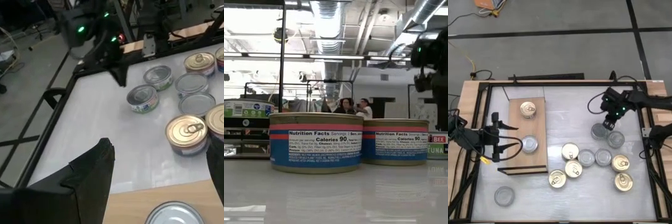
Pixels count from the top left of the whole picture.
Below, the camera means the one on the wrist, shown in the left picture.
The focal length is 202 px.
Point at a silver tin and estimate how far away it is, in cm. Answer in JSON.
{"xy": [173, 214], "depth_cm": 28.9}
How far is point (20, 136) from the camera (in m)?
2.23
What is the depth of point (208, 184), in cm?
33.5
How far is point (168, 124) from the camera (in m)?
0.45
